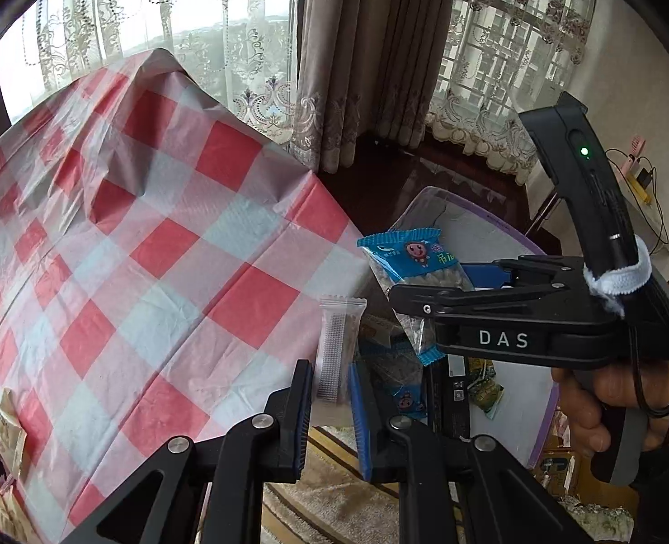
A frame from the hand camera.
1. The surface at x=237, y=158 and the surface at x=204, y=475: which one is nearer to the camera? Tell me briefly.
The surface at x=204, y=475 sits closer.
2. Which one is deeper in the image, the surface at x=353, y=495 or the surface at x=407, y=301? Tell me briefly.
I think the surface at x=407, y=301.
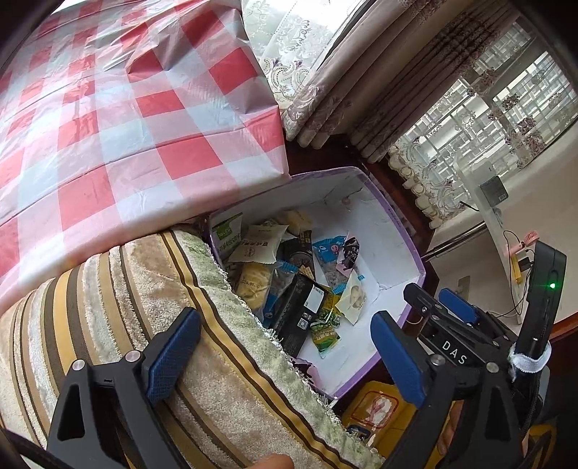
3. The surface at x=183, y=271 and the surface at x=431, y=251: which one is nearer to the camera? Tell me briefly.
The surface at x=183, y=271 sits closer.
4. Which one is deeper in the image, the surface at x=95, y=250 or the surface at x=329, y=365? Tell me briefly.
I think the surface at x=329, y=365.
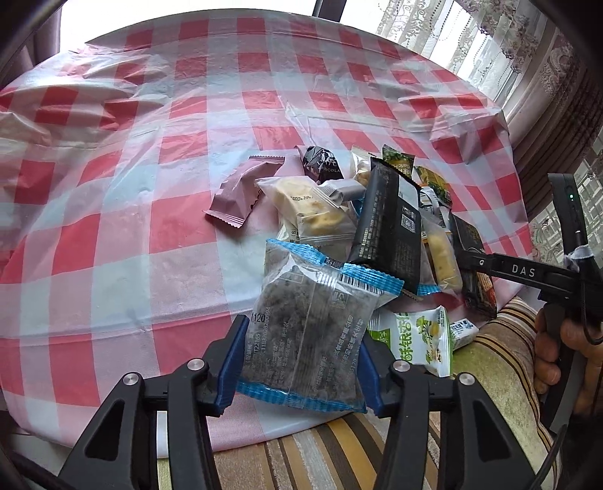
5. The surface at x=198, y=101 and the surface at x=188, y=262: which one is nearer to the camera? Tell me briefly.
The surface at x=188, y=262 sits closer.
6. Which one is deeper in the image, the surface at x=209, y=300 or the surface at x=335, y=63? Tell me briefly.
I think the surface at x=335, y=63.
